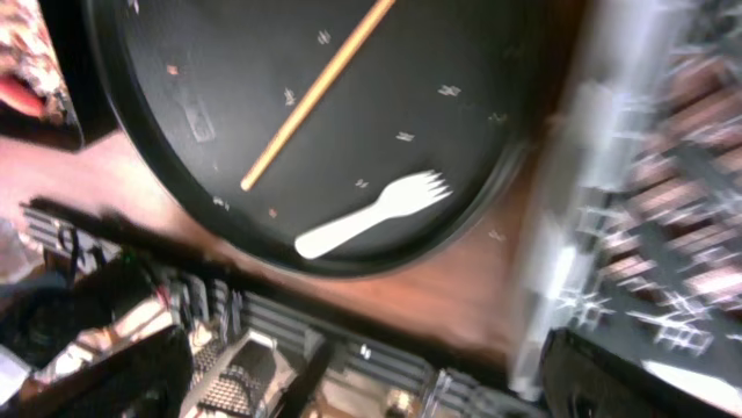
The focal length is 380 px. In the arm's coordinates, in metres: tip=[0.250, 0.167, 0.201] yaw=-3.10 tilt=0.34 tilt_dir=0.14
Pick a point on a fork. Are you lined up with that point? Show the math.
Fork: pixel (373, 214)
Spot straight below the gripper: (464, 137)
Gap right in the image ≈ -0.068 m
Gap up in the image ≈ -0.074 m
Image right, in the arm's axes = (cos(yaw), sin(yaw)) = (cos(-3.10), sin(-3.10)) = (-0.999, -0.042)
Image up, in the arm's axes = (-sin(yaw), cos(yaw)) = (0.042, -0.999)
Move = gap right * image right + gap up * image up = -0.068 * (-0.999, -0.042) + (-0.074) * (0.042, -0.999) = (0.065, 0.077) m
Target = tip + move = (0.250, 0.167) + (0.065, 0.077) = (0.315, 0.244) m
Distance to move = sqrt(0.065^2 + 0.077^2) = 0.101 m
Lined up (within 0.02 m)? 0.101 >= 0.02, so no
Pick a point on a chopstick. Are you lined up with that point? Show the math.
Chopstick: pixel (313, 86)
Spot straight below the gripper: (464, 137)
Gap right in the image ≈ -0.118 m
Gap up in the image ≈ 0.028 m
Image right, in the arm's axes = (cos(yaw), sin(yaw)) = (cos(-3.10), sin(-3.10)) = (-0.999, -0.042)
Image up, in the arm's axes = (-sin(yaw), cos(yaw)) = (0.042, -0.999)
Move = gap right * image right + gap up * image up = -0.118 * (-0.999, -0.042) + 0.028 * (0.042, -0.999) = (0.119, -0.023) m
Target = tip + move = (0.250, 0.167) + (0.119, -0.023) = (0.369, 0.144) m
Distance to move = sqrt(0.119^2 + (-0.023)^2) = 0.121 m
Lined up (within 0.02 m)? 0.121 >= 0.02, so no
